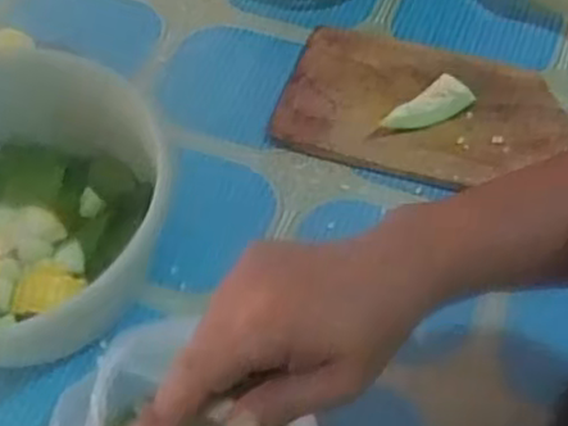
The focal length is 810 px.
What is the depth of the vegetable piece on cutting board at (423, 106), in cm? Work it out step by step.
Edges: (384, 132), (459, 79)
Actual size ≈ 7.9 cm
Size in the image = √((459 − 384)² + (132 − 79)²) = 92 px
Depth = focal length × actual size / size in the image = 810 × 7.9 / 92 = 69.6 cm
